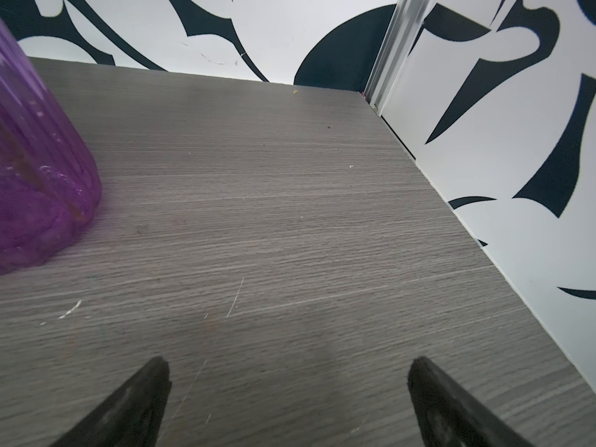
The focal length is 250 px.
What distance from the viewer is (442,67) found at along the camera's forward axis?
0.375 m

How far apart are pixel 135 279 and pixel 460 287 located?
0.824 ft

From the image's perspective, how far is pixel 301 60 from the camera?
40.2 cm

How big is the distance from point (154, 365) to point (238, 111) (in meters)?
0.289

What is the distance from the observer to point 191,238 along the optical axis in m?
0.185

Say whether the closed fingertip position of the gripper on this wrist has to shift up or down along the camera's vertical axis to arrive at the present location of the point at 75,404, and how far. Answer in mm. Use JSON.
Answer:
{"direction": "down", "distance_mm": 30}

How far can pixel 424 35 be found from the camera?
39.1 centimetres

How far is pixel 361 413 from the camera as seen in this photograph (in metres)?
0.140

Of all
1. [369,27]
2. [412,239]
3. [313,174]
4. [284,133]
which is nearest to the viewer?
[412,239]

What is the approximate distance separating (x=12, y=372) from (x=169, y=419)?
80 millimetres

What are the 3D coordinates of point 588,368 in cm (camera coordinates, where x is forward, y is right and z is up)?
(24.3, 28.1, -13.1)

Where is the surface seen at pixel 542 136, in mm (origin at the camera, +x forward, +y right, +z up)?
(270, 261, 87)

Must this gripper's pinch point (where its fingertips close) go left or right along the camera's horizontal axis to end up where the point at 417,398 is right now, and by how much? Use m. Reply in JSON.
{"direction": "right", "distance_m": 0.045}

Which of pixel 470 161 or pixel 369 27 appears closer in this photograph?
pixel 470 161

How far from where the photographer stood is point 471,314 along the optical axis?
20.0 centimetres

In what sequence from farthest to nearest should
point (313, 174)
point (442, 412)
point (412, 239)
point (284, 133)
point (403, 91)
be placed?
point (403, 91) > point (284, 133) > point (313, 174) > point (412, 239) > point (442, 412)

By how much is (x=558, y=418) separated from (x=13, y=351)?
0.322 m

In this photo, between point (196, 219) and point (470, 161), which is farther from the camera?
point (470, 161)

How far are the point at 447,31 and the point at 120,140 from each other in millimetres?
442

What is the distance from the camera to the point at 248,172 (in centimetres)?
24.4

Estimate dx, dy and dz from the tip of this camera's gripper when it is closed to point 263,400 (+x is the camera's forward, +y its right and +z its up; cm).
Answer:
(4.0, -1.6, -3.8)

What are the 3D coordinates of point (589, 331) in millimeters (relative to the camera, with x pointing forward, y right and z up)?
(245, 283, -98)

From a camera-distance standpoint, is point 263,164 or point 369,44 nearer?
point 263,164

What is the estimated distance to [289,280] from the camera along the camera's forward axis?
0.596 feet

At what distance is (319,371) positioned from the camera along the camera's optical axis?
14.8 cm

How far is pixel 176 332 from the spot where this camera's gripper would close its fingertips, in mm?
86

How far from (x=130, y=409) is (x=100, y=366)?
82 millimetres
